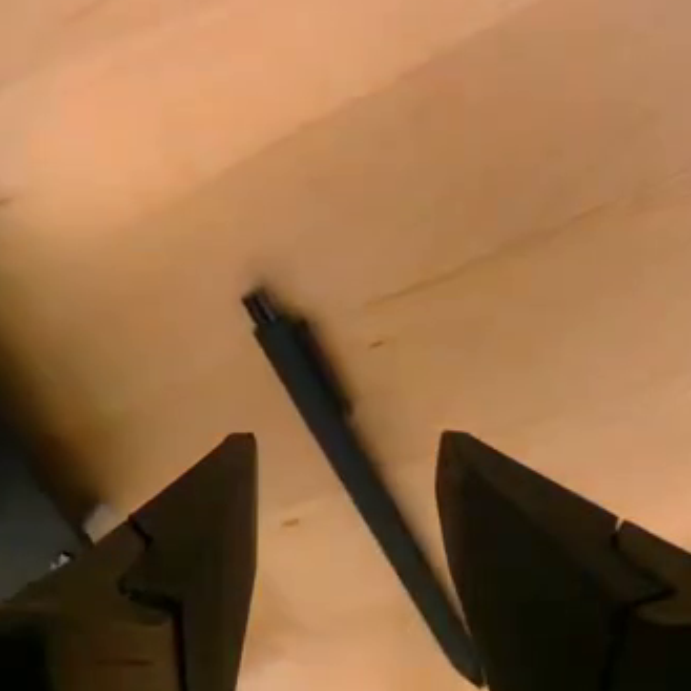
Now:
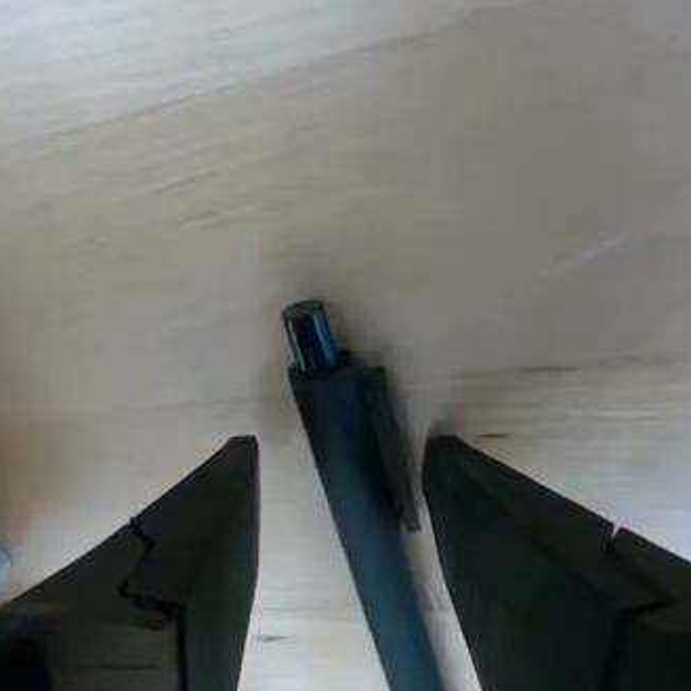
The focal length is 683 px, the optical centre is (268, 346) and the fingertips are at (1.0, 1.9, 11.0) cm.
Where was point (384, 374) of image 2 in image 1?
[307, 323]
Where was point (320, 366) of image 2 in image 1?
[268, 323]
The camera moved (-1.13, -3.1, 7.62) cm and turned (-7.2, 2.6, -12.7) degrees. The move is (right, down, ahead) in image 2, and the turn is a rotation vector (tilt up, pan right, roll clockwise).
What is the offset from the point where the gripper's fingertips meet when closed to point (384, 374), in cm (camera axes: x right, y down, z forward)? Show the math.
In image 1: (307, 323)
Lens distortion: small
Corrected for the turn = (307, 323) rotated by (7.2, -2.6, 12.7) degrees = (290, 243)
Shift in y = 243 - 374 = -131 px
Pixels from centre = 243 - 346 = -103 px
Depth = (focal length * move down - pixels from centre * move ahead) / shift = (683 * (-3.1) - (-103) * 7.62) / (-131) = (-2117.3 - (-784.86)) / (-131) = -1332.44 / (-131) = 10.2 cm
Right of the camera = (x - centre x) * depth / focal length = (384 - 268) * 10.2 / 683 = 1.7 cm
Down from the camera = (y - centre y) * depth / focal length = (374 - 346) * 10.2 / 683 = 0.4 cm
Offset = (right, down, depth) - fingertips = (1.7, 0.4, 10.2) - (1.0, 1.9, 11.0) = (0.7, -1.5, -0.8) cm
Would closing now pinch that exact spot? maybe
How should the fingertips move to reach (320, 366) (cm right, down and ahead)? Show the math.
In image 1: (268, 323)
Lens distortion: small
Corrected for the turn = (268, 323) rotated by (7.2, -2.6, 12.7) degrees = (252, 234)
Shift in y = 234 - 366 = -132 px
Pixels from centre = 234 - 346 = -112 px
Depth = (focal length * move down - pixels from centre * move ahead) / shift = (683 * (-3.1) - (-112) * 7.62) / (-132) = (-2117.3 - (-853.44)) / (-132) = -1263.86 / (-132) = 9.6 cm
Right of the camera = (x - centre x) * depth / focal length = (320 - 268) * 9.6 / 683 = 0.7 cm
Down from the camera = (y - centre y) * depth / focal length = (366 - 346) * 9.6 / 683 = 0.3 cm
Offset = (right, down, depth) - fingertips = (0.7, 0.3, 9.6) - (1.0, 1.9, 11.0) = (-0.3, -1.6, -1.4) cm
Would closing now pinch that exact spot? no
